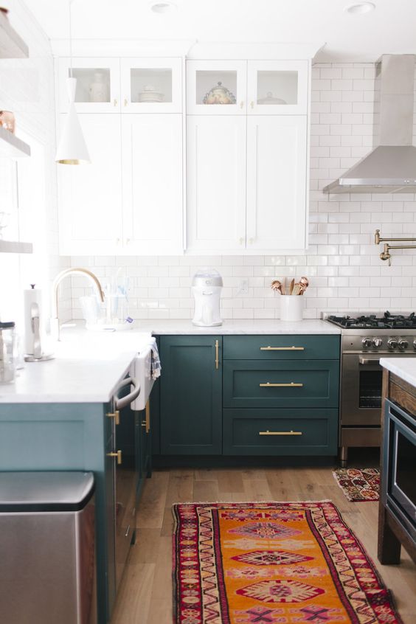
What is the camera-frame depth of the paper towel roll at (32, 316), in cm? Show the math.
Opposite edges: (31, 285), (32, 356)
Physical size across the line of sight ≈ 33.0 cm
Size in pixels = √((32 - 31)² + (356 - 285)²) = 71 px
Focal length ≈ 570 px
Distance from the camera = focal length × physical size / size in pixels = 570 × 33.0 / 71 = 264.9 cm
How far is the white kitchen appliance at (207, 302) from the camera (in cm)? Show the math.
Opposite edges: (207, 269), (207, 327)
Physical size across the line of sight ≈ 38.7 cm
Size in pixels = 327 - 269 = 58 px
Distance from the camera = focal length × physical size / size in pixels = 570 × 38.7 / 58 = 380.3 cm
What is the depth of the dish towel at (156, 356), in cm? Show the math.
Opposite edges: (153, 337), (155, 380)
Physical size across the line of sight ≈ 23.7 cm
Size in pixels = √((155 - 153)² + (380 - 337)²) = 43 px
Distance from the camera = focal length × physical size / size in pixels = 570 × 23.7 / 43 = 314.2 cm
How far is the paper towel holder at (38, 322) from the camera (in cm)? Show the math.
Opposite edges: (34, 284), (37, 361)
Physical size across the line of sight ≈ 35.4 cm
Size in pixels = √((37 - 34)² + (361 - 284)²) = 77 px
Distance from the camera = focal length × physical size / size in pixels = 570 × 35.4 / 77 = 262.1 cm
